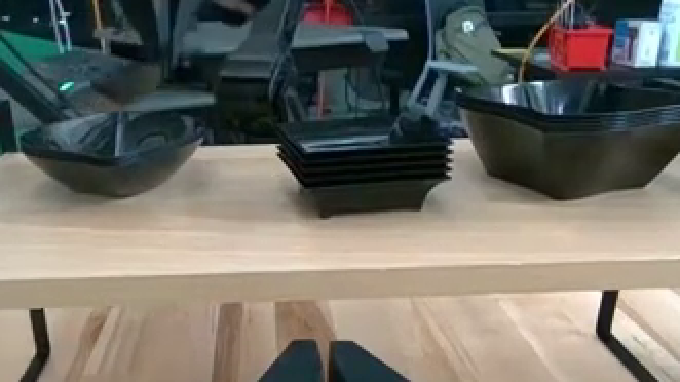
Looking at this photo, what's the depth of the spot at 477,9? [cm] 379.1cm
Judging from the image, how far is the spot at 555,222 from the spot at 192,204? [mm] 155mm
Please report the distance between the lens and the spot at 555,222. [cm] 28.1cm
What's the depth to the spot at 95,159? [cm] 29.3cm
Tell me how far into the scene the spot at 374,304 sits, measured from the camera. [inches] 21.1in
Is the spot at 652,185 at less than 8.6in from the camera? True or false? False
